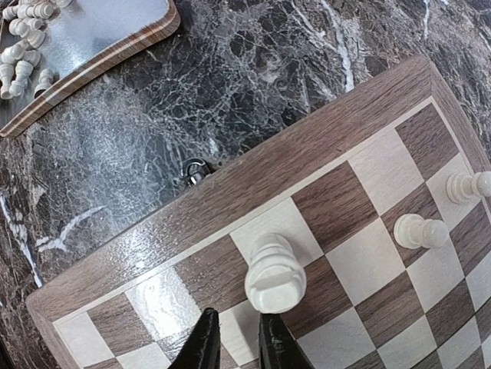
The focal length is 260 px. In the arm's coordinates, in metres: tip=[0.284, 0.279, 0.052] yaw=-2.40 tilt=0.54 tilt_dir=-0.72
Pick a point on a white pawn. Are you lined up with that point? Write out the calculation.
White pawn: pixel (415, 232)
Going straight down, the gripper lands at: (242, 305)
Gap right in the image ≈ 0.072 m
Gap up in the image ≈ 0.031 m
Image right, in the arm's axes = (cos(yaw), sin(yaw)) = (cos(-2.40), sin(-2.40)) = (-0.737, -0.675)
Image up, in the arm's axes = (-sin(yaw), cos(yaw)) = (0.675, -0.737)
Move = gap right × image right + gap up × image up = 0.072 × (-0.737, -0.675) + 0.031 × (0.675, -0.737) = (-0.032, -0.071) m
Target = tip + move = (0.284, 0.279) + (-0.032, -0.071) = (0.252, 0.208) m
Distance to move = √((-0.032)² + (-0.071)²) = 0.078 m
Lined up (within 0.02 m)? 0.078 ≥ 0.02, so no
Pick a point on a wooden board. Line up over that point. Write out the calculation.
Wooden board: pixel (370, 159)
Going straight down, the gripper lands at: (242, 305)
Gap right in the image ≈ 0.059 m
Gap up in the image ≈ 0.064 m
Image right, in the arm's axes = (cos(yaw), sin(yaw)) = (cos(-2.40), sin(-2.40)) = (-0.737, -0.675)
Image up, in the arm's axes = (-sin(yaw), cos(yaw)) = (0.675, -0.737)
Move = gap right × image right + gap up × image up = 0.059 × (-0.737, -0.675) + 0.064 × (0.675, -0.737) = (0.000, -0.087) m
Target = tip + move = (0.284, 0.279) + (0.000, -0.087) = (0.284, 0.192) m
Distance to move = √(0.000² + (-0.087)²) = 0.087 m
Lined up before moving (within 0.02 m)? 0.087 ≥ 0.02, so no
